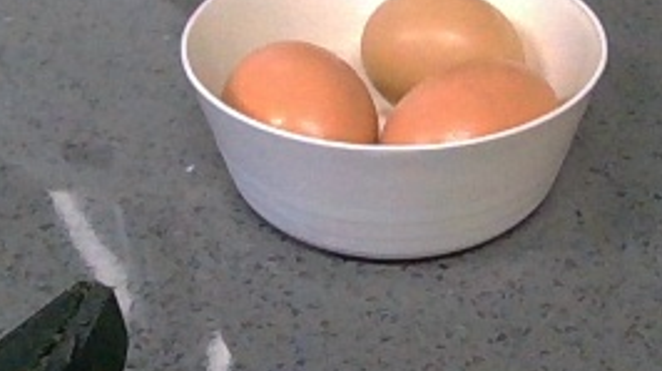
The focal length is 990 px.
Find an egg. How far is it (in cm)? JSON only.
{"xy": [289, 85], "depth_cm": 26.8}
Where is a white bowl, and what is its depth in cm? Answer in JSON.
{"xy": [367, 202], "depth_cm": 24.6}
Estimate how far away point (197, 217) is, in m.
0.285
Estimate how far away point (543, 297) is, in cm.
25.9
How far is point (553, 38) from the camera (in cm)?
30.8
